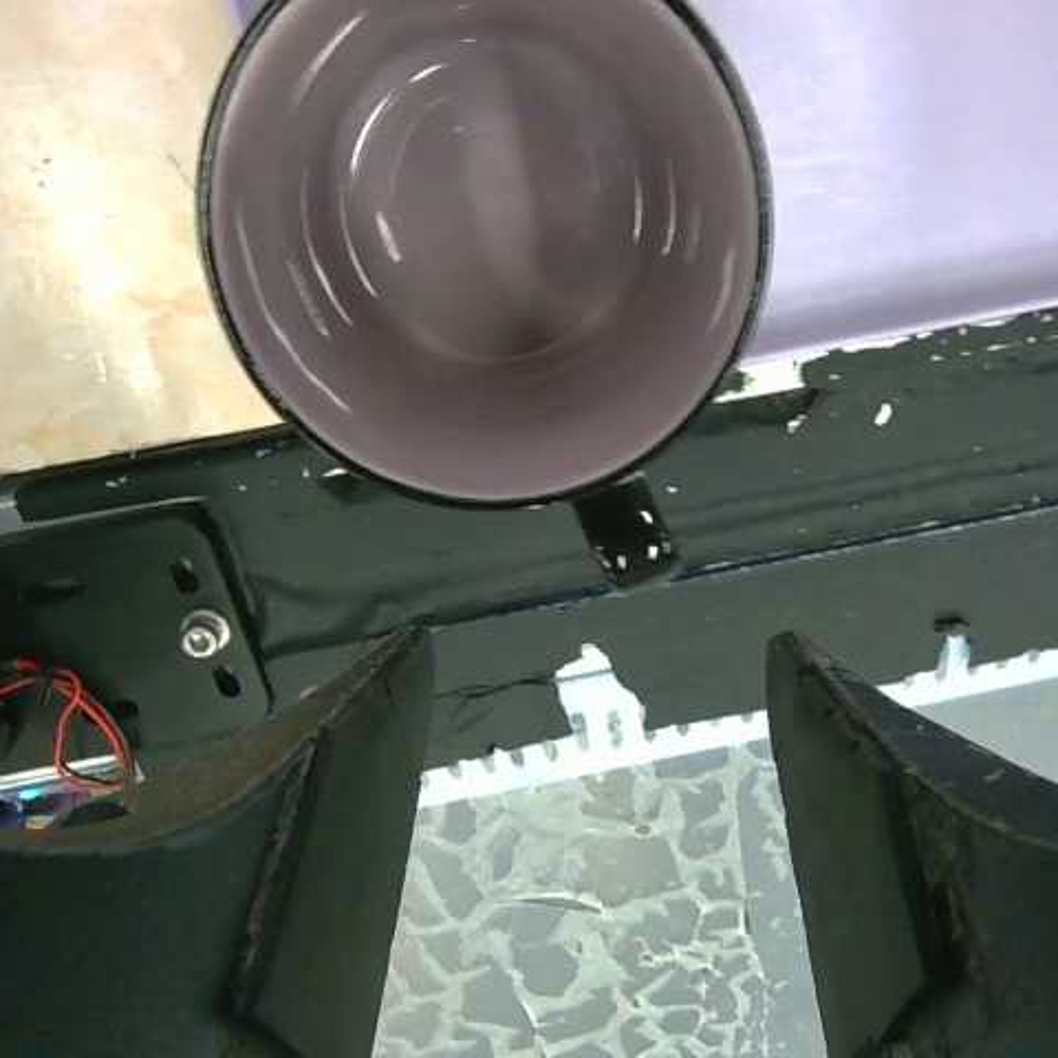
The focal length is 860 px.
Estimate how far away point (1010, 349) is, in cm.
24.3
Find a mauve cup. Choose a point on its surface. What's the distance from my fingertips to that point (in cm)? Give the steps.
Where the fingertips would meet: pixel (598, 641), depth: about 14.9 cm
Mauve cup: pixel (486, 225), depth: about 20.9 cm
Ahead = object depth - fingertip depth = 20.9 - 14.9 = 6.0 cm
Right of the fingertips: about -2.7 cm
Down from the fingertips: about -9.3 cm
Straight-line distance = sqrt(ahead^2 + right^2 + down^2) = sqrt(6.0^2 + (-2.7)^2 + (-9.3)^2) = 11.4 cm
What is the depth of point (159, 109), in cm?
19.5
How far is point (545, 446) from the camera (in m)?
0.161
